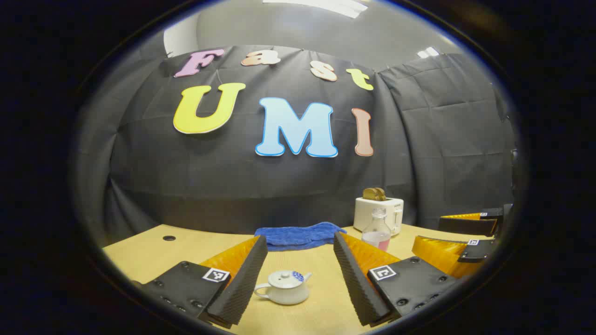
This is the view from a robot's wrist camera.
Input: What's the 3D distance the surface at (253, 128) to the surface at (351, 219) in inches?
Output: 27 in
Input: Camera distance of the surface at (389, 77) in inches?
Output: 31 in
Input: i need the depth for the surface at (253, 128)
(in inches)
Output: 24 in
Input: In this picture, how far from the camera is the surface at (317, 189) in inches?
Output: 26 in
Input: From where the camera sits, does the surface at (190, 198) lie nearer than the surface at (312, 277)?
Output: No
